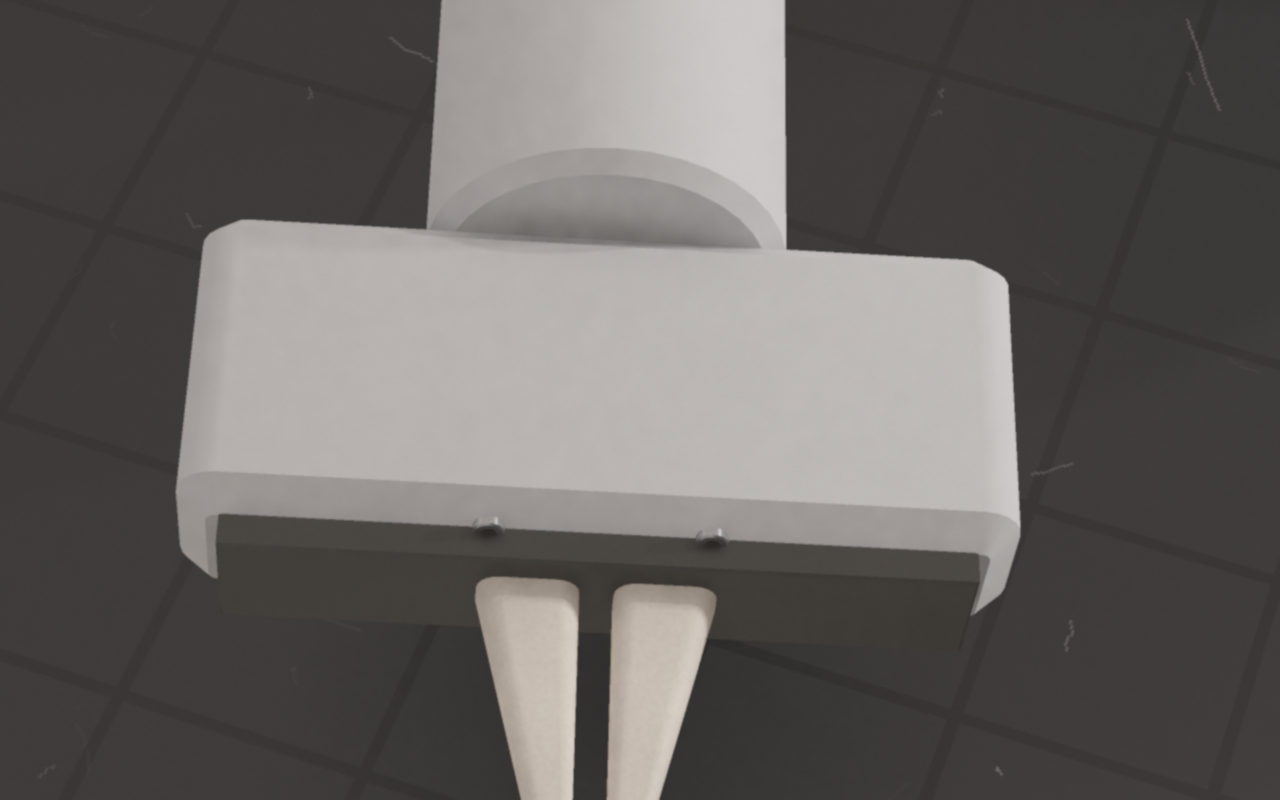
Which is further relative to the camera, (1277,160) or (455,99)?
(1277,160)

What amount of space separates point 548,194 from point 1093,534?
0.850 ft

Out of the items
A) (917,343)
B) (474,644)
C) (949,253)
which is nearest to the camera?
(917,343)

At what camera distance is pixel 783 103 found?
58.0 cm

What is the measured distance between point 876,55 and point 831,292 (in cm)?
31.0

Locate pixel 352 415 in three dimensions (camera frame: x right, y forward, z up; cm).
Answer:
(-4.4, 53.0, -0.2)

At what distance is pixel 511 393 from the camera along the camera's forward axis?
1.753ft

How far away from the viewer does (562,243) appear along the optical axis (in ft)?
1.808

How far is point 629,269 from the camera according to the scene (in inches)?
21.62

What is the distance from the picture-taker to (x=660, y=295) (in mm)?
547

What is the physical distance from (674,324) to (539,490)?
3.8cm

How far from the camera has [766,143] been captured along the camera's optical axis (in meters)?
0.563

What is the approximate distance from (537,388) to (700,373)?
2.6cm

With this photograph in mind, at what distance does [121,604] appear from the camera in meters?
0.761

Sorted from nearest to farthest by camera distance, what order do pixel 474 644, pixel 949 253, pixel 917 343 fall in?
1. pixel 917 343
2. pixel 474 644
3. pixel 949 253

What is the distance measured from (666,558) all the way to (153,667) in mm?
255

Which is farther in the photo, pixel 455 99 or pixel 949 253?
pixel 949 253

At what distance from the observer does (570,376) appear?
21.14 inches

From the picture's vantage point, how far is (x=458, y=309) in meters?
0.543

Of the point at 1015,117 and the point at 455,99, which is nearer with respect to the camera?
the point at 455,99

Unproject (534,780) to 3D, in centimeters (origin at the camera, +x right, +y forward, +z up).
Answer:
(-1.5, 50.9, -5.6)

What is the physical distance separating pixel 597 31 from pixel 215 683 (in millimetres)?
243

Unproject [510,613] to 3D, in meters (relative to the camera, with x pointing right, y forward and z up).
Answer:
(-0.020, 0.523, -0.032)
